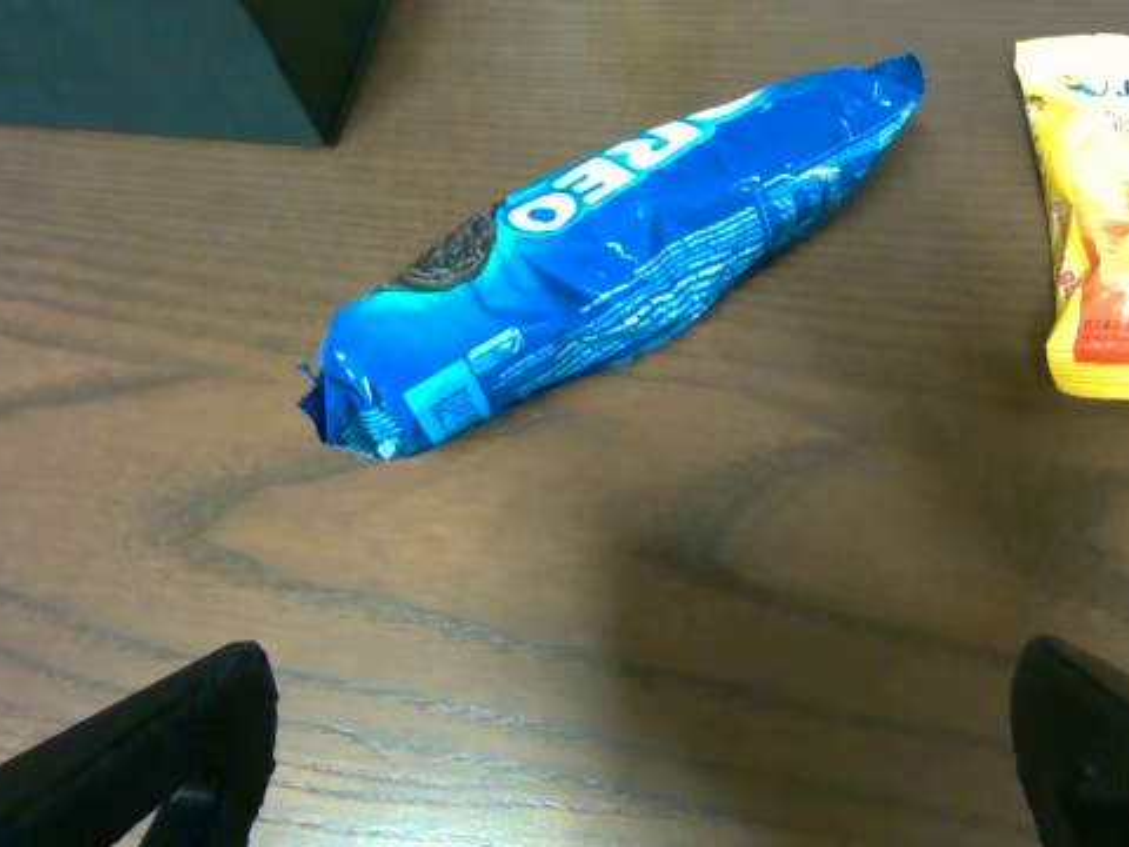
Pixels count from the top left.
Not the length, the width: how wide is the blue Oreo pack at pixel (579, 274)? Answer: 0.052 meters, roughly.
I want to know how far the blue Oreo pack at pixel (579, 274) is from the camera. Answer: The depth is 0.192 meters.
Give an estimate of the overall length of the blue Oreo pack at pixel (579, 274). Answer: around 0.172 meters
